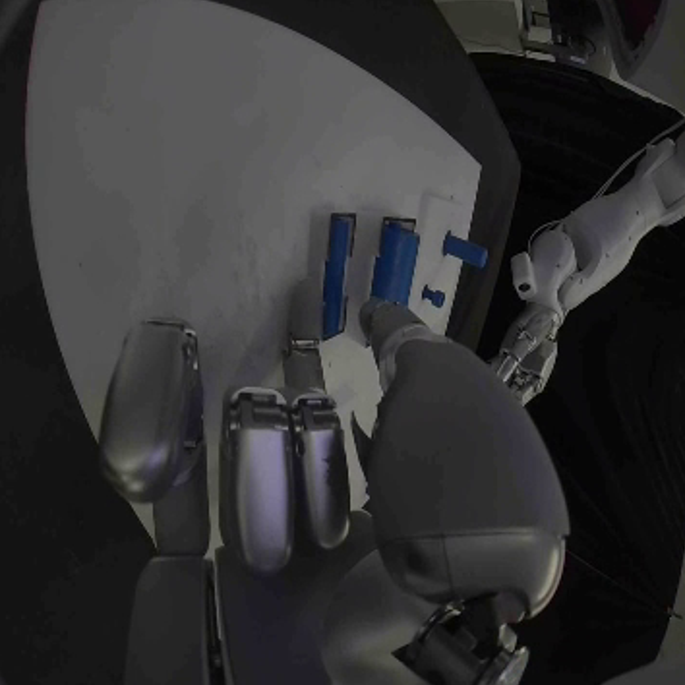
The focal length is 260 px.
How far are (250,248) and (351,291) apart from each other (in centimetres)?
6.3

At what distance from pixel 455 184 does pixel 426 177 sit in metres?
0.07

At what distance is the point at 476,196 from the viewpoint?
0.31 m

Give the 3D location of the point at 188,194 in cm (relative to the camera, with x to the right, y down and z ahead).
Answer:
(-5.6, -4.4, 8.1)

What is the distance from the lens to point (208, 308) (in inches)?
4.00

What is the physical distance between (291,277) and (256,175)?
0.04 m

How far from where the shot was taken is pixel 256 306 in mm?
120

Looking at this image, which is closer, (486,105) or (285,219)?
(285,219)

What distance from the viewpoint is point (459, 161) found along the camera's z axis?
236 mm

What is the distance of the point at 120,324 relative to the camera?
0.246 ft

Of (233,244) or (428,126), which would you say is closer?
(233,244)

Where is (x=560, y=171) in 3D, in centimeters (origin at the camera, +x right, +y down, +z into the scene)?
(108.9, -71.7, 94.2)

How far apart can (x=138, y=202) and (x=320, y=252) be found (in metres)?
0.09

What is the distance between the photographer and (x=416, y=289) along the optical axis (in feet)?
0.76

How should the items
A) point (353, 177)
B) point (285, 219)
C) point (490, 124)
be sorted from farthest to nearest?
point (490, 124), point (353, 177), point (285, 219)

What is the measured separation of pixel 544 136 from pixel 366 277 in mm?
1519

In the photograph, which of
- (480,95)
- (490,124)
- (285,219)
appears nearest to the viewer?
(285,219)

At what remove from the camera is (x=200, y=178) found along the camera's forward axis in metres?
0.08

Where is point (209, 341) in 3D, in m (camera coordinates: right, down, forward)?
(-0.058, -0.001, 0.107)

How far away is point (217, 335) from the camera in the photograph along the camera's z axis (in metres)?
0.11

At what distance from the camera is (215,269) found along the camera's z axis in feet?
0.33

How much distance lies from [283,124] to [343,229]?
0.05 metres
